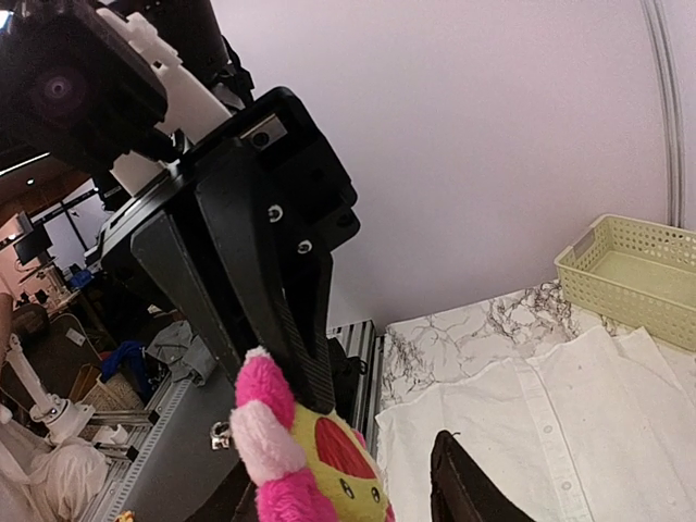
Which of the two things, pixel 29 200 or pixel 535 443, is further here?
pixel 29 200

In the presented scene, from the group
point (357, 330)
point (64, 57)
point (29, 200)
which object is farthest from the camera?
point (29, 200)

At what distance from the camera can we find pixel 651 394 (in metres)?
0.354

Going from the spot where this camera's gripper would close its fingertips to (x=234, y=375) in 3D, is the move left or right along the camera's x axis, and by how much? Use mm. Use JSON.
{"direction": "left", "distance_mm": 32}

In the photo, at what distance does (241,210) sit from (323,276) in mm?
47

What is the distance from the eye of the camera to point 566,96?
1.760 ft

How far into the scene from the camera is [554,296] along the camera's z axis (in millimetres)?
613

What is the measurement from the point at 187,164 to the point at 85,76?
5.7cm

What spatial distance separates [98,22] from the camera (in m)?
0.062

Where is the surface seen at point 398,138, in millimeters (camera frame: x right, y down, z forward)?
(85, -210, 618)

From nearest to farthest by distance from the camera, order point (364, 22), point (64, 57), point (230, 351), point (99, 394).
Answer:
point (64, 57) < point (230, 351) < point (364, 22) < point (99, 394)

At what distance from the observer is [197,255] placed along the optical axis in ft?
0.355

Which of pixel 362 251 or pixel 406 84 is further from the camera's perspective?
pixel 362 251

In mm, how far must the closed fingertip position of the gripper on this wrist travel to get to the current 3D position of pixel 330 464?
17

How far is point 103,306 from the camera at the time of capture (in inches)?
125.86

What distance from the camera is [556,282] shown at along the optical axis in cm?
64.3

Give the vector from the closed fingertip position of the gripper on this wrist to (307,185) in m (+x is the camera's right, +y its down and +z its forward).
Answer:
(-0.018, -0.082, 0.050)

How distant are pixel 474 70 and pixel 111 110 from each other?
1.986 ft

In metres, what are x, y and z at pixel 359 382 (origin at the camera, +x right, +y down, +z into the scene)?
(0.017, 0.216, 0.630)

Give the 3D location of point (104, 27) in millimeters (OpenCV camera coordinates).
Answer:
(-61, -58, 66)

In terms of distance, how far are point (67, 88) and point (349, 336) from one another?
2.460ft

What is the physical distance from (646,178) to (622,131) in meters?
0.122

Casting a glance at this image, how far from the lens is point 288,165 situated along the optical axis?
135 mm

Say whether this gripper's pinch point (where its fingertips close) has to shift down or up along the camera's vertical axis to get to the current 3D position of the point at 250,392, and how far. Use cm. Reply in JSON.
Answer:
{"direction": "up", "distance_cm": 2.4}

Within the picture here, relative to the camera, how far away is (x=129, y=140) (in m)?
0.090

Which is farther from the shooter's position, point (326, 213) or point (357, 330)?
point (357, 330)

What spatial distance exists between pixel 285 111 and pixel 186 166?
0.136 feet
